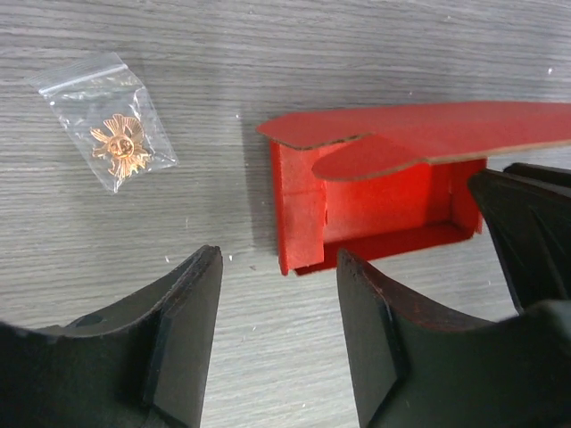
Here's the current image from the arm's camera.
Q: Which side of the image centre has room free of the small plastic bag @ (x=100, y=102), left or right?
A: right
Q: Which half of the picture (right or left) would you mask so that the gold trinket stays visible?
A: right
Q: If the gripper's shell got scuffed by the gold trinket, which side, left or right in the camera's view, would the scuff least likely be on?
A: right
